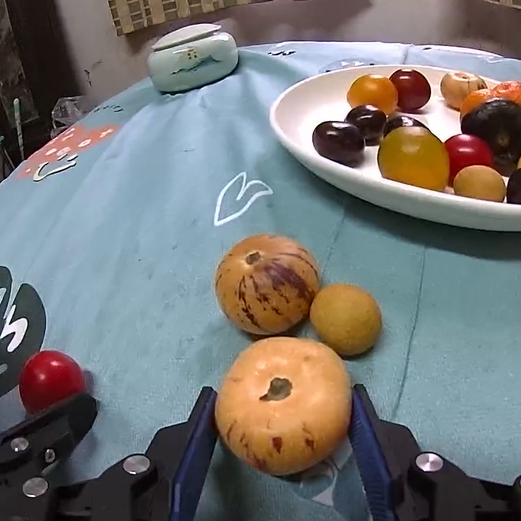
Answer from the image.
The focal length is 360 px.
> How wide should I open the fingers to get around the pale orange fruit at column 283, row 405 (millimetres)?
Approximately 41 mm.
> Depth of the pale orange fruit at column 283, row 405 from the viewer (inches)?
Approximately 4.0 in.
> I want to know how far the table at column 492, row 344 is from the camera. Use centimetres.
Approximately 13.0 cm.
